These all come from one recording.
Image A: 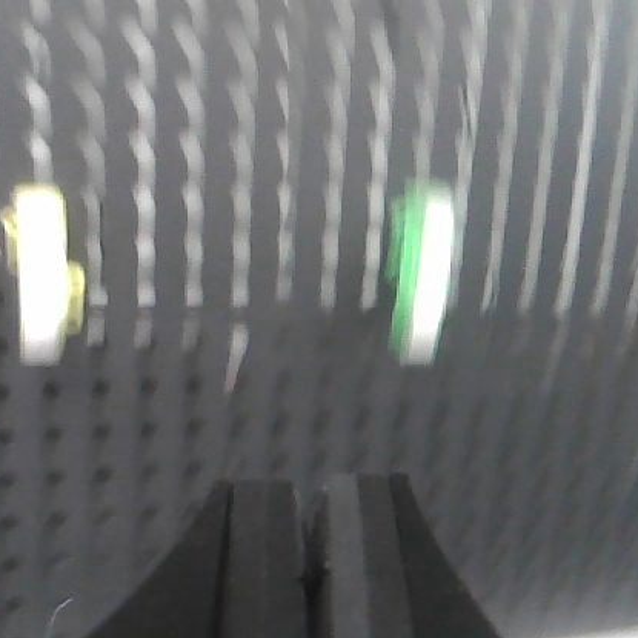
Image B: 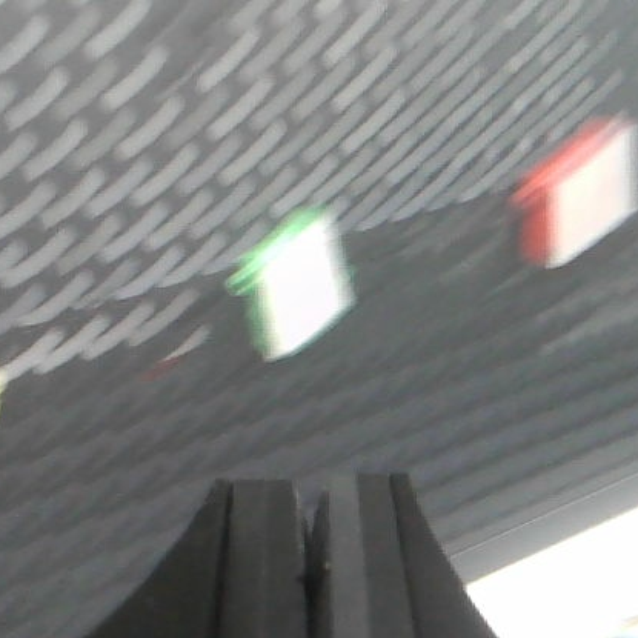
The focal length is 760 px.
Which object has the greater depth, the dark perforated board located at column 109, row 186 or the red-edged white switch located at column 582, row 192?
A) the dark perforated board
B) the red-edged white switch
B
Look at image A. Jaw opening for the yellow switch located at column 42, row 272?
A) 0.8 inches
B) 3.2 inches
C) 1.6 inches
A
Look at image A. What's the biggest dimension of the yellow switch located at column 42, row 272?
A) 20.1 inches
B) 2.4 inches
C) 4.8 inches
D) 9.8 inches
B
